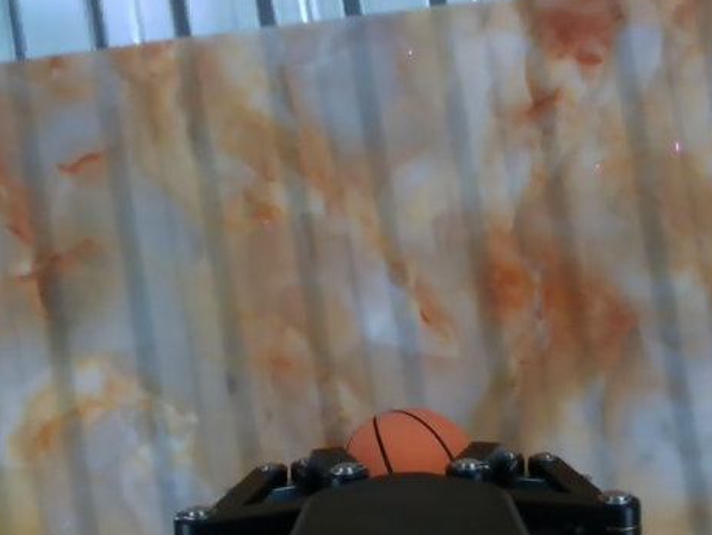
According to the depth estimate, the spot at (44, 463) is 13.3 in from the camera.
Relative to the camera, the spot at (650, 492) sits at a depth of 12.2 in.
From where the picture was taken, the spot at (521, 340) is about 12.5 in away.
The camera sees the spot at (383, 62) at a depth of 12.9 in.
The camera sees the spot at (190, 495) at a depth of 13.1 in.
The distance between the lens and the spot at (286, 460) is 12.9 in.
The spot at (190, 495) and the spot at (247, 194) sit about 5.6 in from each other.
